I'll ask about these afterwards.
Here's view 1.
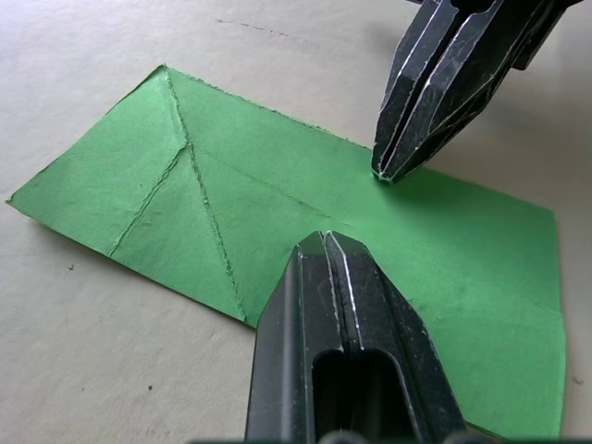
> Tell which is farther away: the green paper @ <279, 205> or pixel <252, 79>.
pixel <252, 79>
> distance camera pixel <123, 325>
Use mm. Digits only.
90
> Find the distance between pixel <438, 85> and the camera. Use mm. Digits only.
102
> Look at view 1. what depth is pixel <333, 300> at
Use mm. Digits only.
65
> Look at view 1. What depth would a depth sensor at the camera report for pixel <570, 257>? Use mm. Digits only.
115
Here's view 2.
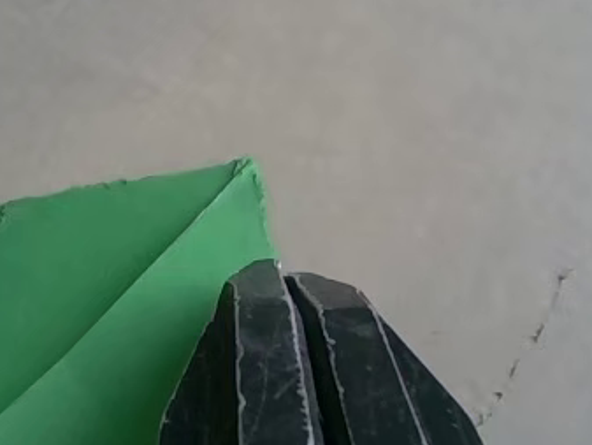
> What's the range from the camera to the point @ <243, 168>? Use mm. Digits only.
125
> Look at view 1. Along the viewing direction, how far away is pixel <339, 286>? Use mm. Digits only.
69
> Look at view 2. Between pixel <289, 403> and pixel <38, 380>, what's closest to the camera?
pixel <289, 403>
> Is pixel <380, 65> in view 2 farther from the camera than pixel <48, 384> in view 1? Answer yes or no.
yes
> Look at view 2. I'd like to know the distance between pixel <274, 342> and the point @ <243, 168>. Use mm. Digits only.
58
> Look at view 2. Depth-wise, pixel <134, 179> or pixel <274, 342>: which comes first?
pixel <274, 342>
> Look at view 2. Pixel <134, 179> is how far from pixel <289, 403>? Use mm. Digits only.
71
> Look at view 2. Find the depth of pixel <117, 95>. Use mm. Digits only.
144
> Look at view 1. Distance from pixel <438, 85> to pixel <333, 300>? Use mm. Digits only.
72
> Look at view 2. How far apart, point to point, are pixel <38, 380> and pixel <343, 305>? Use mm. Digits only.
49
